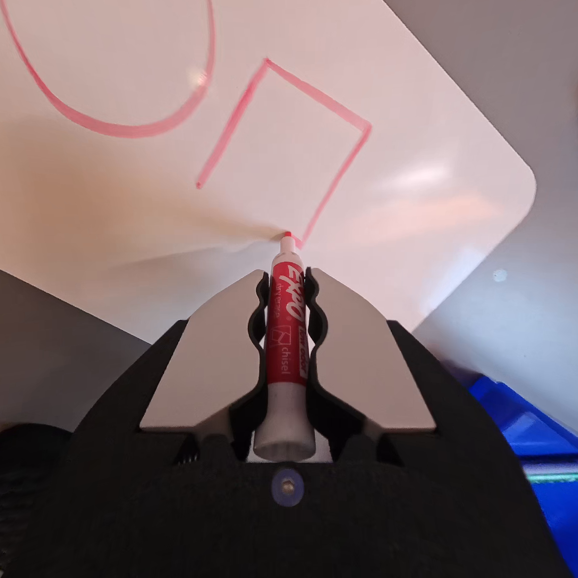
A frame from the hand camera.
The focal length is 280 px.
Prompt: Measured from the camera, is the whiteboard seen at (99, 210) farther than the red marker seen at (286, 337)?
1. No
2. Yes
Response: 2. Yes

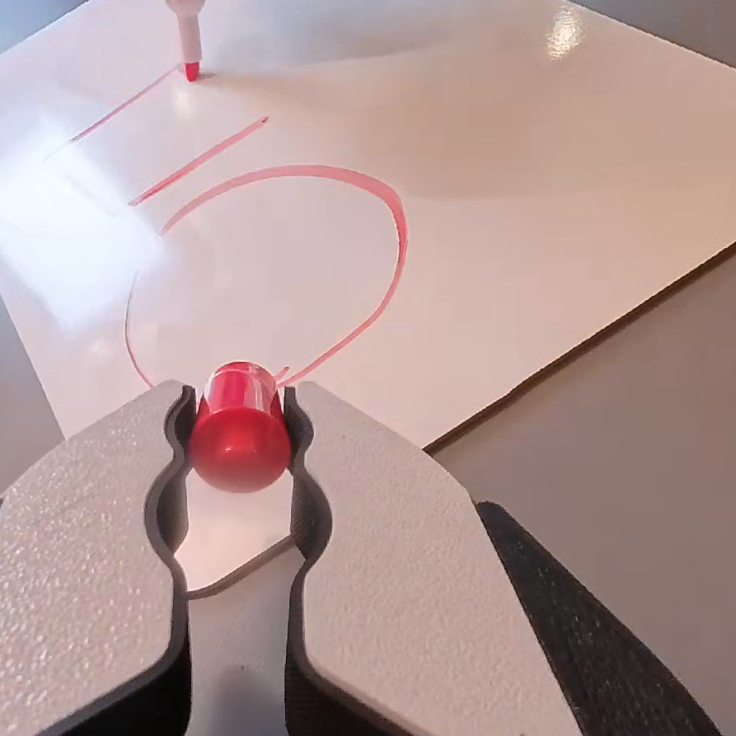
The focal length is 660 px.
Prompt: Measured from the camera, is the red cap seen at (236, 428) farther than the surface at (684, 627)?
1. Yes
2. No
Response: 2. No

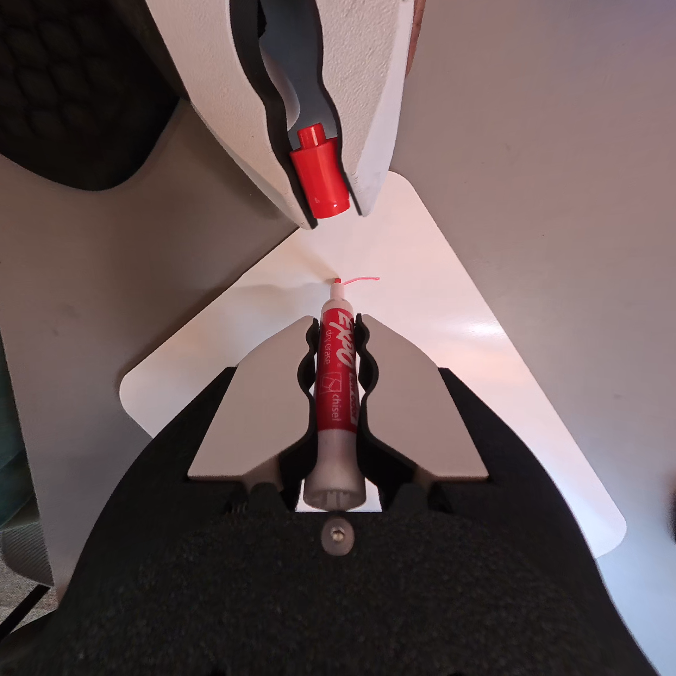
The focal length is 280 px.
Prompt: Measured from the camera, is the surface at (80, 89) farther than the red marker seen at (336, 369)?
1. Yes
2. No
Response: 1. Yes

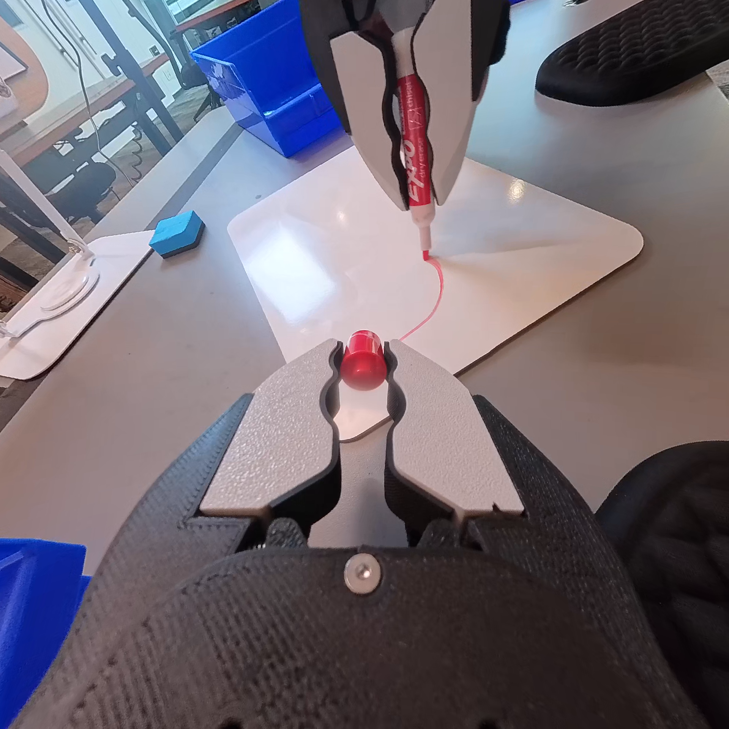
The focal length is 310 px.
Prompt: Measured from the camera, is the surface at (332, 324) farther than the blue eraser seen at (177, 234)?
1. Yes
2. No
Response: 2. No

